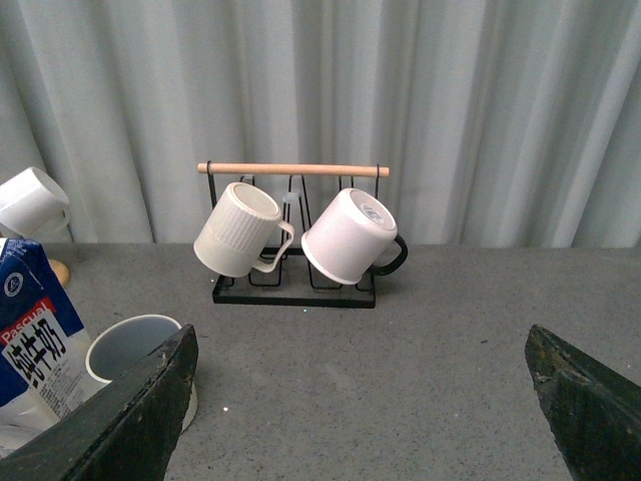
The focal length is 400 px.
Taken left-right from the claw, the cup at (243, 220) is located 0.100 metres left.
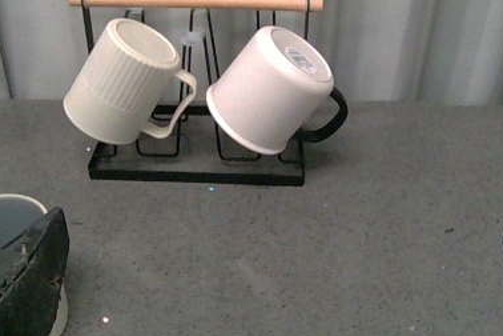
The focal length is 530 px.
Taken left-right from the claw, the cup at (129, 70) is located 0.100 metres left.
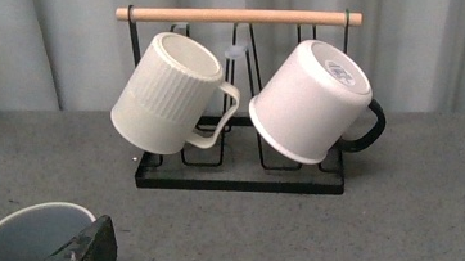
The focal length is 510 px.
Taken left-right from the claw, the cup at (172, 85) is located 0.103 metres left.
